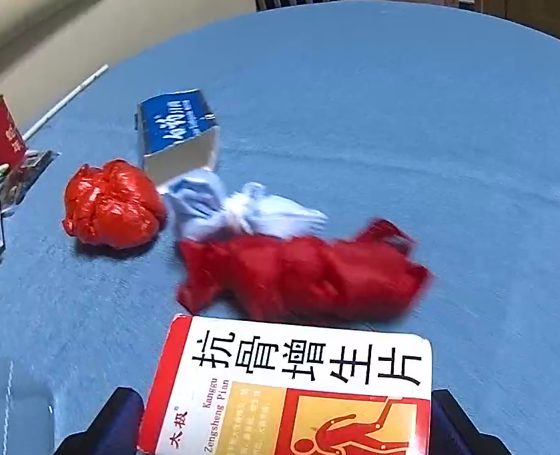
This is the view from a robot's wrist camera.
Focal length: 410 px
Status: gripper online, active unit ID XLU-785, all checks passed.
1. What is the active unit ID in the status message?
XLU-785
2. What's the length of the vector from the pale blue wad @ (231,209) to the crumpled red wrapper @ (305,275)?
around 0.059 m
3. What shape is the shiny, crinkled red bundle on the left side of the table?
It is roughly round, like a lumpy ball.
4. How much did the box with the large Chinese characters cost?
Can't tell from the photo.
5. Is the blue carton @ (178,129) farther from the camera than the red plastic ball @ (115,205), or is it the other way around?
the blue carton
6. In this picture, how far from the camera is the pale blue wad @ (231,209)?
around 0.209 m
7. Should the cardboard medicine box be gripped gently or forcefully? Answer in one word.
Gently
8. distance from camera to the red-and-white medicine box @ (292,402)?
around 0.102 m
